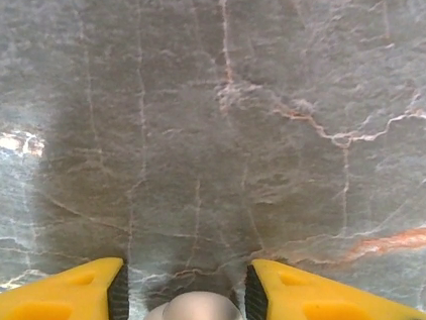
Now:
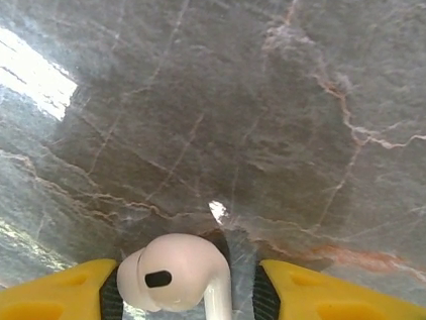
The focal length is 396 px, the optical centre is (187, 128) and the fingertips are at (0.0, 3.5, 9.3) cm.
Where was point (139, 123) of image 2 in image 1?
[151, 209]
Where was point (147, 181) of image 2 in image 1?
[180, 251]
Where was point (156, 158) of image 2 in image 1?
[178, 230]
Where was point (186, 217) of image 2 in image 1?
[226, 267]
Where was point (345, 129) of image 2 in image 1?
[326, 141]
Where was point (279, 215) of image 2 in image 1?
[306, 233]
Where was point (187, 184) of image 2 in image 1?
[214, 240]
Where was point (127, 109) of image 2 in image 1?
[136, 202]
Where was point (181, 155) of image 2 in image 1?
[197, 220]
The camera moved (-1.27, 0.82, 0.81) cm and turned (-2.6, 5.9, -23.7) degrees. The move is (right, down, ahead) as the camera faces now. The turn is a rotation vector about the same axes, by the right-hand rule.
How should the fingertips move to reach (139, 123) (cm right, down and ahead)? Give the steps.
In image 1: (151, 209)
Lens distortion: small
Without the rotation = (151, 209) rotated by (2.6, -5.9, 23.7) degrees = (84, 162)
Disparity in x = 84 - 139 = -55 px
Pixels from centre = 84 - 187 = -103 px
Depth = (focal length * move right - pixels from centre * move ahead) / disparity = (396 * (-1.27) - (-103) * 0.81) / (-55) = (-502.92 - (-83.43)) / (-55) = -419.49 / (-55) = 7.6 cm
Right of the camera = (x - centre x) * depth / focal length = (139 - 187) * 7.6 / 396 = -0.9 cm
Down from the camera = (y - centre y) * depth / focal length = (123 - 128) * 7.6 / 396 = -0.1 cm
From the fingertips = (right, down, depth) - fingertips = (-0.9, -0.1, 7.6) - (0.0, 3.5, 9.3) = (-0.9, -3.6, -1.7) cm
Between the fingers? no
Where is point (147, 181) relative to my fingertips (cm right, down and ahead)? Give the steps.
In image 1: (180, 251)
Lens distortion: small
Without the rotation = (180, 251) rotated by (2.6, -5.9, 23.7) degrees = (95, 212)
Disparity in x = 95 - 147 = -52 px
Pixels from centre = 95 - 187 = -92 px
Depth = (focal length * move right - pixels from centre * move ahead) / disparity = (396 * (-1.27) - (-92) * 0.81) / (-52) = (-502.92 - (-74.52)) / (-52) = -428.4 / (-52) = 8.2 cm
Right of the camera = (x - centre x) * depth / focal length = (147 - 187) * 8.2 / 396 = -0.8 cm
Down from the camera = (y - centre y) * depth / focal length = (181 - 128) * 8.2 / 396 = 1.1 cm
From the fingertips = (right, down, depth) - fingertips = (-0.8, 1.1, 8.2) - (0.0, 3.5, 9.3) = (-0.8, -2.4, -1.1) cm
Between the fingers? no
